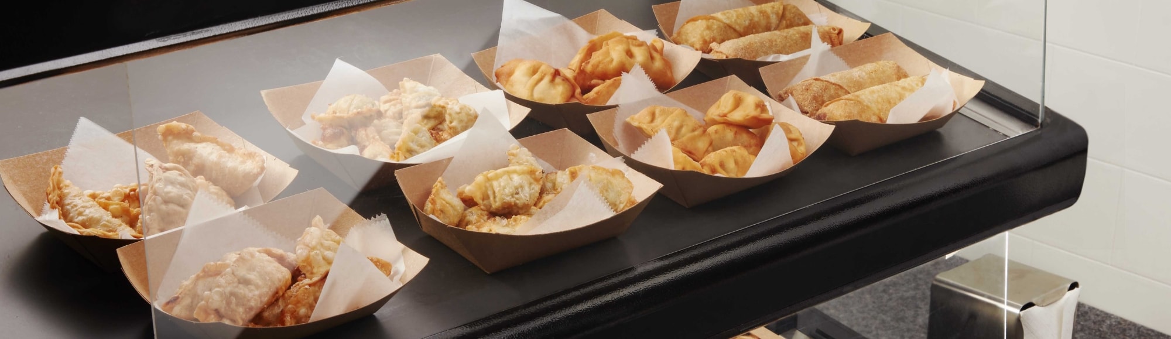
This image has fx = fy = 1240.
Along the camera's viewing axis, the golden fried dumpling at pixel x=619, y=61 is 86.8 cm out.
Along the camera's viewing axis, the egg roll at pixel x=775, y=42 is 93.5 cm out.
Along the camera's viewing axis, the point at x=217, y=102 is 71.2 cm out.
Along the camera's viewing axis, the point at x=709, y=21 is 96.1 cm out.
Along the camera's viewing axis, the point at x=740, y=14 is 97.9 cm out.
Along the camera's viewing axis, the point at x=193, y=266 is 62.5 cm out.
